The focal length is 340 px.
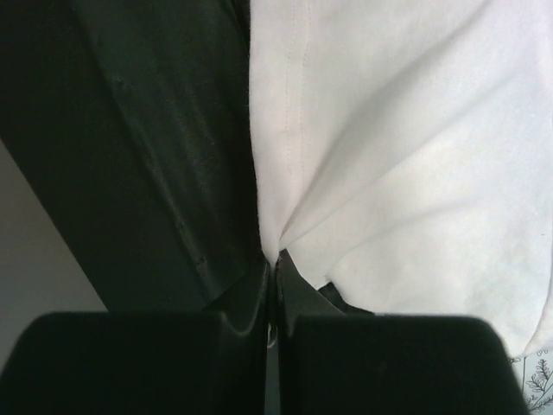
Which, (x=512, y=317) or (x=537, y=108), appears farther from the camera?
(x=512, y=317)

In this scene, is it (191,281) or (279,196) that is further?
(191,281)

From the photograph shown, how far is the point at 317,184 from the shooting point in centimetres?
15.4

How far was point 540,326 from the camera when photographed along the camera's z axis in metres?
0.184

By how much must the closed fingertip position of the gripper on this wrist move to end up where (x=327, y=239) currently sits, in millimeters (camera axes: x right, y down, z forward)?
(26, -6, 15)

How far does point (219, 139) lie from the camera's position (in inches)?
6.06

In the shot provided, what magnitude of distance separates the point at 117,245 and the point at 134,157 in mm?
46

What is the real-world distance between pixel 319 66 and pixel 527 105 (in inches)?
3.62

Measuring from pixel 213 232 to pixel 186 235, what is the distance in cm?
1.4

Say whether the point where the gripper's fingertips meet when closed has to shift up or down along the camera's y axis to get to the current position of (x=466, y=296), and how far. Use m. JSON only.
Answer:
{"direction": "down", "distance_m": 0.026}

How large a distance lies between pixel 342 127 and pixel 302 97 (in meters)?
0.022

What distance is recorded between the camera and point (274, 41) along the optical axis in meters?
0.138

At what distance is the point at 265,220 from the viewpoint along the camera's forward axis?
15.0cm

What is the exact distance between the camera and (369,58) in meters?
0.140

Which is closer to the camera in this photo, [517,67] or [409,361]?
[409,361]

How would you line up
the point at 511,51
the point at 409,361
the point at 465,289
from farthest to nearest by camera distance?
1. the point at 465,289
2. the point at 511,51
3. the point at 409,361

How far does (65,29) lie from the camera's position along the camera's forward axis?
5.40 inches

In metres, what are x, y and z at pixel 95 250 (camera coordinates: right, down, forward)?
(-0.092, 0.020, 0.171)

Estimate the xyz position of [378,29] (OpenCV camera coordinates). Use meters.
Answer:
(0.041, -0.073, 0.136)

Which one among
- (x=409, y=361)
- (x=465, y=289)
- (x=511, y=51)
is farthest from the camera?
(x=465, y=289)

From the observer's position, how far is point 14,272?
17.6 centimetres

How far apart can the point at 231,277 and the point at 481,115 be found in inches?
5.53

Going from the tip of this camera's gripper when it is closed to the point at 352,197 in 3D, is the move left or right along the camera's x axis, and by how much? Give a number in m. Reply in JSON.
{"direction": "right", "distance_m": 0.036}

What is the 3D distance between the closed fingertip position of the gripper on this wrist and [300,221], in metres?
0.020

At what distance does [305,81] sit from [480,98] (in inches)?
2.99

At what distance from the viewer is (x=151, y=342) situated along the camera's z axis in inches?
1.27

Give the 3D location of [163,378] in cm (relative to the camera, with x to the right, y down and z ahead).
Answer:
(-1.0, 1.5, 3.0)
